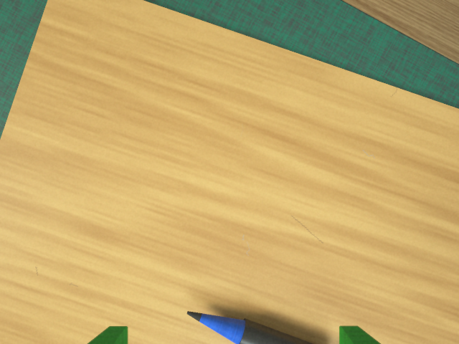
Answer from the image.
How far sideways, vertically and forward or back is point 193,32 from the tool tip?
left: 2.8 centimetres, then up: 15.5 centimetres, then forward: 11.4 centimetres
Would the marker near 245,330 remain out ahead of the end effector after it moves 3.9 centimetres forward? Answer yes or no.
yes
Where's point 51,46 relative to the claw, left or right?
left
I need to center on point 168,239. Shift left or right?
left
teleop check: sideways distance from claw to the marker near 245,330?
right: 0.8 centimetres
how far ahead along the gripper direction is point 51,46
11.3 centimetres
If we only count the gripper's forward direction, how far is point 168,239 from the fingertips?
11.1 centimetres
